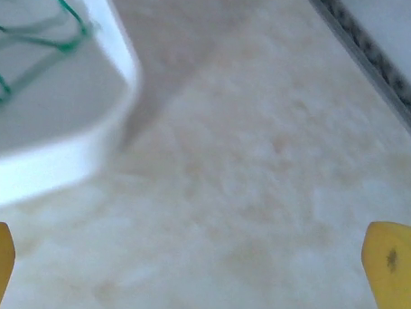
Left or right: which way must the jaws travel to line up with the white bin at pixel (x=15, y=166)? -> left
Question for the scene: gripper goes 5 centimetres ahead in its facing direction — is the white bin at pixel (x=15, y=166) still beyond it? (Y/N) -> Y
